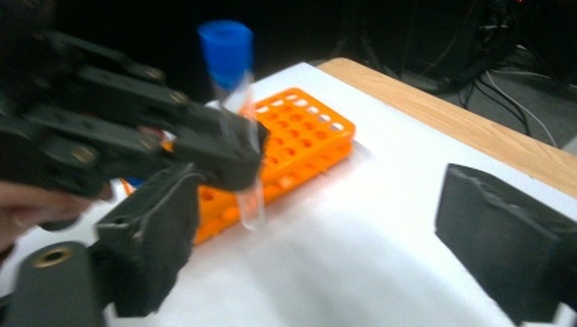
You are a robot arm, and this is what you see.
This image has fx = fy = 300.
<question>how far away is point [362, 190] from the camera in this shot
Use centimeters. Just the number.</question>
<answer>32.9</answer>
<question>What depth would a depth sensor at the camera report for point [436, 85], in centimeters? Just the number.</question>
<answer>151.7</answer>
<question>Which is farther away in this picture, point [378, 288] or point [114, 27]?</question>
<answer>point [114, 27]</answer>
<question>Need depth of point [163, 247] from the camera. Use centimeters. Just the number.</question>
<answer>7.3</answer>
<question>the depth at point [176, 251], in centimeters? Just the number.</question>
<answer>8.0</answer>
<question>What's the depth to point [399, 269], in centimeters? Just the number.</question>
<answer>26.1</answer>
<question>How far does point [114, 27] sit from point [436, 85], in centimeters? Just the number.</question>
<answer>142.9</answer>
